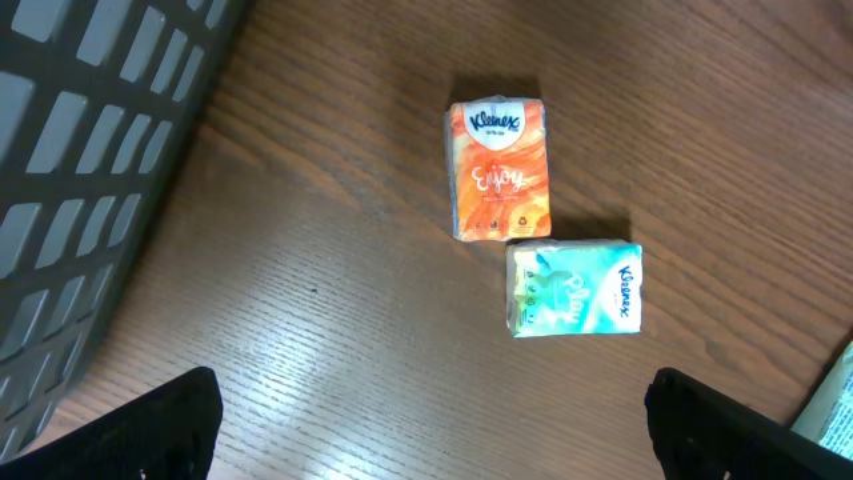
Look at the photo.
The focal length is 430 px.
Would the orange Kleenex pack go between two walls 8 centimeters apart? Yep
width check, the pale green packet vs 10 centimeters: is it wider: Nope
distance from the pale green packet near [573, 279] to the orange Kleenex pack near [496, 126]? 9.3 centimeters
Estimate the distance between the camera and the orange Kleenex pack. 22.9 centimeters
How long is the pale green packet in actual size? 7.3 centimeters
